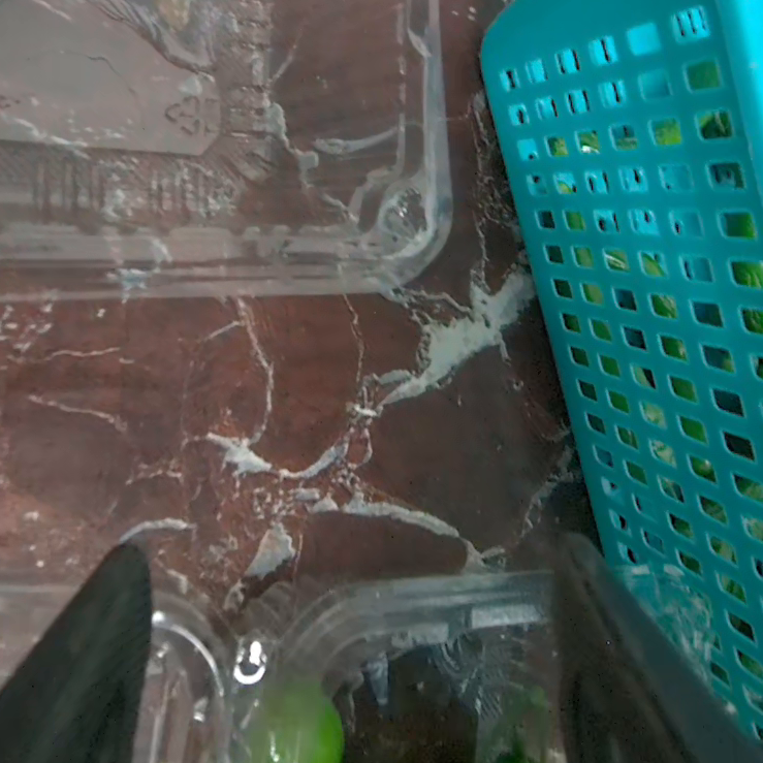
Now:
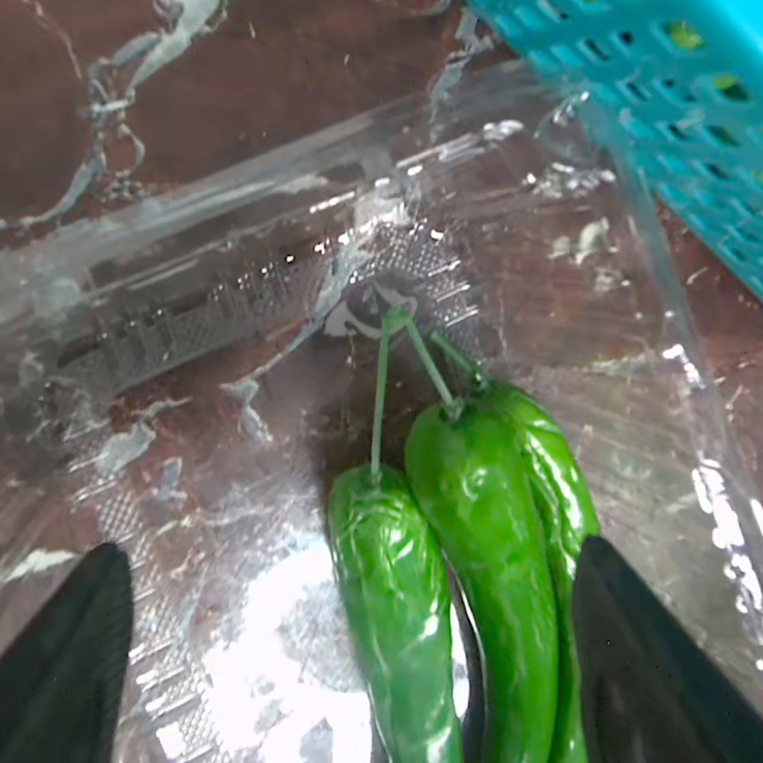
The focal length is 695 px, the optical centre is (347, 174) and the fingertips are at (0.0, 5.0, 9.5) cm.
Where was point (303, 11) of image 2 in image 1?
[488, 402]
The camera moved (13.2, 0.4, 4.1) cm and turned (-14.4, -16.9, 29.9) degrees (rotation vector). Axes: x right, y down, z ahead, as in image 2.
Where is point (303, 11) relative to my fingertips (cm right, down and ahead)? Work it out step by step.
Match in image 1: (488, 402)
Lens distortion: small
Without the rotation = (488, 402) rotated by (14.4, 16.9, -29.9) degrees = (767, 79)
Disparity in x = 767 - 303 = 464 px
Pixels from centre = 767 - 347 = 420 px
Depth = (focal length * move right - pixels from centre * move ahead) / disparity = (695 * 13.2 - 420 * 4.1) / 464 = (9174 - 1722) / 464 = 7452 / 464 = 16.1 cm
Right of the camera ≈ -1.0 cm
Down from the camera ≈ -3.5 cm
Offset = (right, down, depth) - fingertips = (-1.0, -3.5, 16.1) - (0.0, 5.0, 9.5) = (-1.0, -8.5, 6.6) cm
Between the fingers? no
